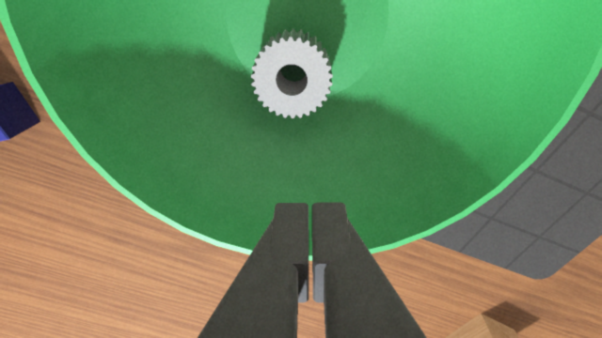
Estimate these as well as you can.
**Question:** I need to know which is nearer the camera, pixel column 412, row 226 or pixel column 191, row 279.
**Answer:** pixel column 412, row 226

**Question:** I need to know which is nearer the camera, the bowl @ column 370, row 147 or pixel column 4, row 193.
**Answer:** bowl @ column 370, row 147

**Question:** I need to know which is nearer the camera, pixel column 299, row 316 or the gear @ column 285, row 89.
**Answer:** gear @ column 285, row 89

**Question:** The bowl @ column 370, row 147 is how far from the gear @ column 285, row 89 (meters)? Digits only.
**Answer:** 0.054

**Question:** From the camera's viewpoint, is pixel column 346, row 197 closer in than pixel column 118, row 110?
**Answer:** No.

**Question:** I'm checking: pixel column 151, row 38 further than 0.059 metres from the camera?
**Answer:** Yes.

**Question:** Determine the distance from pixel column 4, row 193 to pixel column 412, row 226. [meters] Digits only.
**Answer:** 0.261

